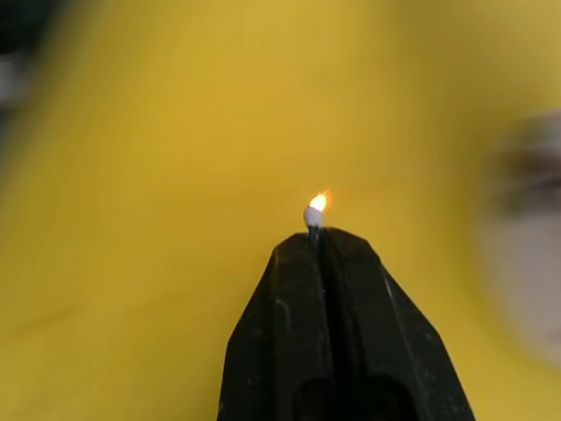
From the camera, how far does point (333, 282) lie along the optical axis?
77 mm

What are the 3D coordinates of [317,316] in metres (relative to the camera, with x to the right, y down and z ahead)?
(0.006, 0.016, 0.067)

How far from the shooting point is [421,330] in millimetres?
68

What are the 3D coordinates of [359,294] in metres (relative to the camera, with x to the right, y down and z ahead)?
(0.013, 0.013, 0.070)

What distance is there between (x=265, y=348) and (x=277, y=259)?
0.78 inches

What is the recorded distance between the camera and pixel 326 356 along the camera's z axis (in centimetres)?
6.2

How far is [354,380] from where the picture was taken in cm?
6.2

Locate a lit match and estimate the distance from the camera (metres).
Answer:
[315, 209], 0.114 metres

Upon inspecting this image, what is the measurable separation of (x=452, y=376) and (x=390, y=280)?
20 millimetres

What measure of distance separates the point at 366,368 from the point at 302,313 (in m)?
0.013

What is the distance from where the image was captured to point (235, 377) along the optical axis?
62 millimetres

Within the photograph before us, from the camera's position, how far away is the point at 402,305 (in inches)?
2.84

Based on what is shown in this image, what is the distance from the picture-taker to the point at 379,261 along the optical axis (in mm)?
79

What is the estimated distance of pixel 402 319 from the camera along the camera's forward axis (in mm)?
69
